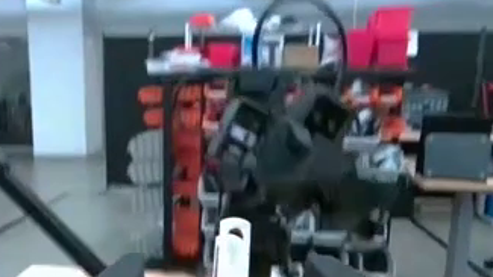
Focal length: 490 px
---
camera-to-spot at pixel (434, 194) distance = 2.19 m
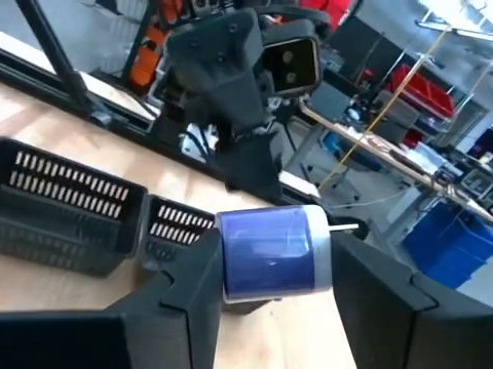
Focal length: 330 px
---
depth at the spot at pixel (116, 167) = 0.46 m
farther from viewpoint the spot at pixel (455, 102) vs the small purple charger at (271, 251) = The spot at pixel (455, 102)
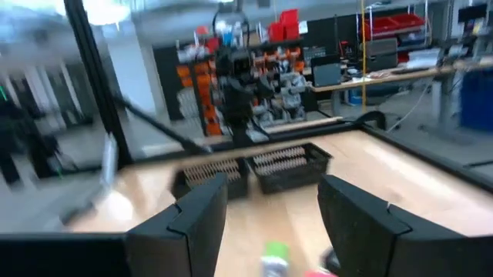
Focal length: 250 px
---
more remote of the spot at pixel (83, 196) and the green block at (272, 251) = The spot at pixel (83, 196)
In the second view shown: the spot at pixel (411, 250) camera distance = 3.02 m
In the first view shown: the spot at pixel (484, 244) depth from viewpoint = 3.31 m
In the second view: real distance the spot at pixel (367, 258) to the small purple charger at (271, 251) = 0.02 m
